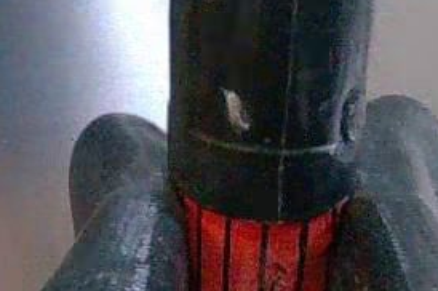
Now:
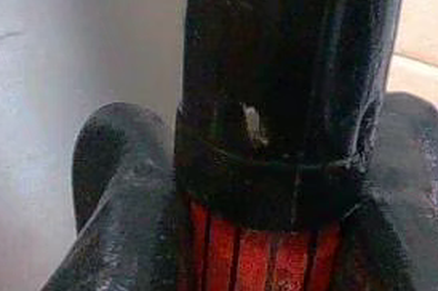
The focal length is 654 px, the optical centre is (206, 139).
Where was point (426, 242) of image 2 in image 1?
on the gripper
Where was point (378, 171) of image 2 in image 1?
on the gripper
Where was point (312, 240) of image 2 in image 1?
on the gripper
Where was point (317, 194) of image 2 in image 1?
on the gripper
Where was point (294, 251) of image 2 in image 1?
on the gripper
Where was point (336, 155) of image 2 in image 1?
on the gripper
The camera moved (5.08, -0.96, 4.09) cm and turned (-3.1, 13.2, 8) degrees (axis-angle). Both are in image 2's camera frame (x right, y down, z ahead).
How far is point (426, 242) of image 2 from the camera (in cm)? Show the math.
In image 1: it moves with the camera, so can't triangulate
Depth by eye: about 7.1 cm
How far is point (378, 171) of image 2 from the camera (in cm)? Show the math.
In image 1: it moves with the camera, so can't triangulate
Depth by eye: about 8.5 cm
